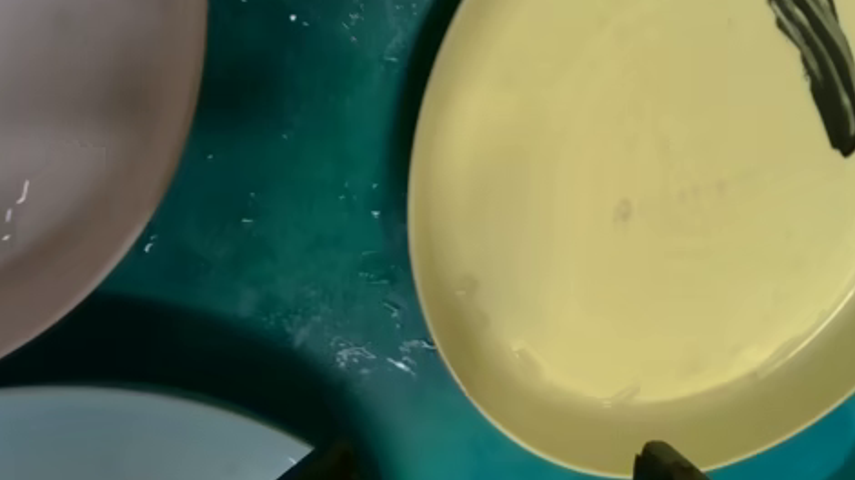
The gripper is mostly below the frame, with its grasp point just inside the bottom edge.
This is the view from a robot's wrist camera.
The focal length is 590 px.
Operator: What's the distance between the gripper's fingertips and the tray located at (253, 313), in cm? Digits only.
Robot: 8.7
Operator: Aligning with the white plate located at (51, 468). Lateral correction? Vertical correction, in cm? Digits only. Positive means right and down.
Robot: -10.9, +3.7
